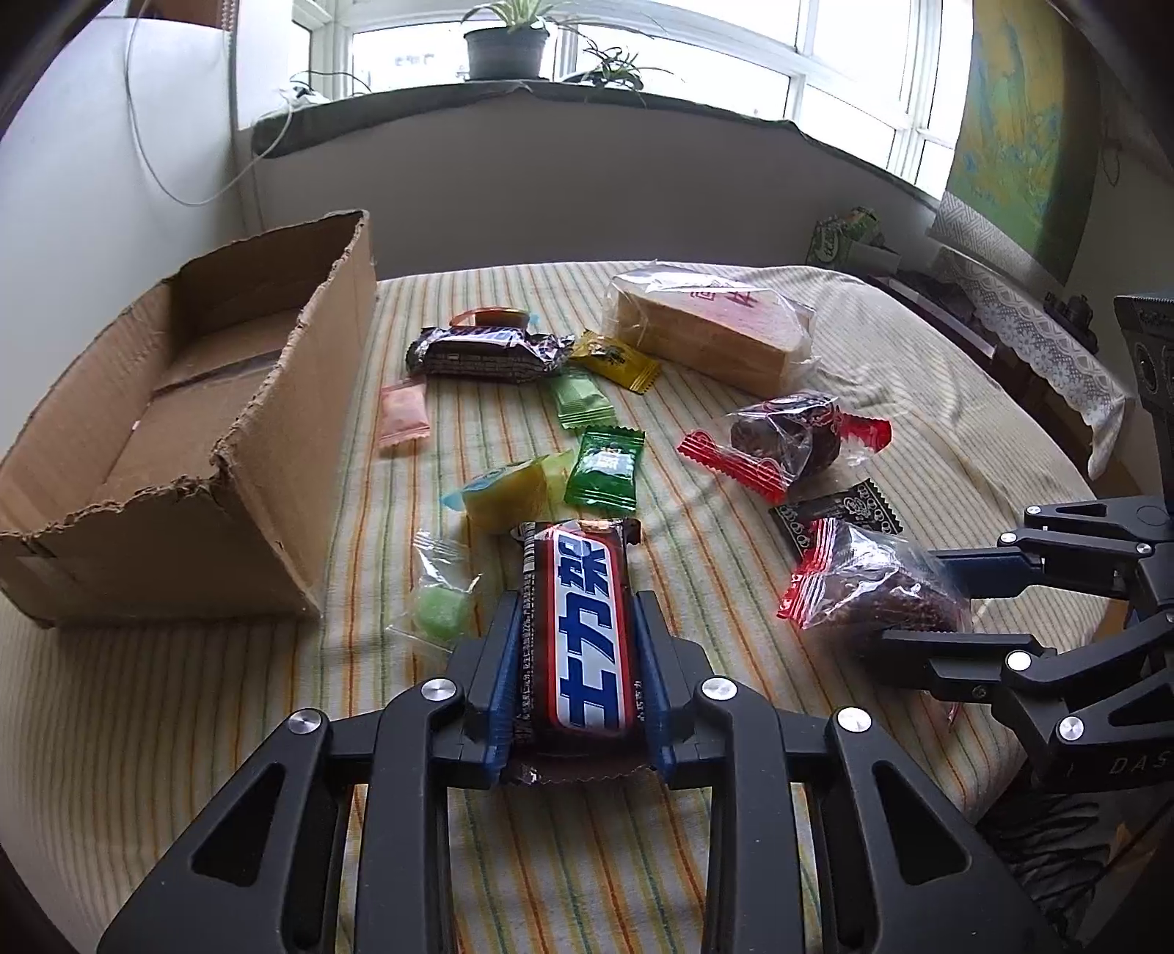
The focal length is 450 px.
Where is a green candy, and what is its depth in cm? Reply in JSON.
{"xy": [601, 478], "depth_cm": 15.8}
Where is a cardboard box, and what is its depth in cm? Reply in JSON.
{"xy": [202, 448], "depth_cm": 15.6}
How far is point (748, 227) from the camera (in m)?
0.737
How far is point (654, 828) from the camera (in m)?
0.084
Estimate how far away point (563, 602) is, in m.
0.106
